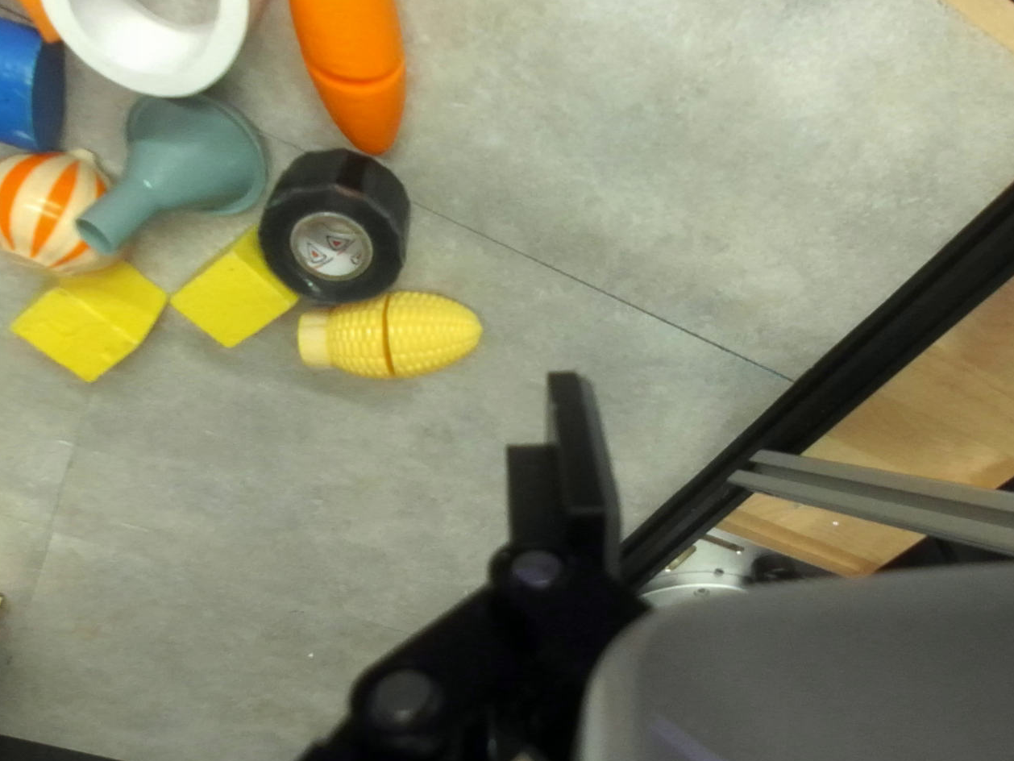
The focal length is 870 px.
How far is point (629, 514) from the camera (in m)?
0.493
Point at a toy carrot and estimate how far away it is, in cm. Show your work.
Location: (353, 50)
Edges: (304, 61), (402, 40)
Apparent span = sqrt((402 - 304)^2 + (61 - 40)^2) = 100 px
Physical span ≈ 3.3 cm
Distance = focal length * physical span / apparent span = 870 * 3.3 / 100 = 28.7 cm
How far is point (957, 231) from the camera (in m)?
0.356
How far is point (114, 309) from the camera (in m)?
0.368
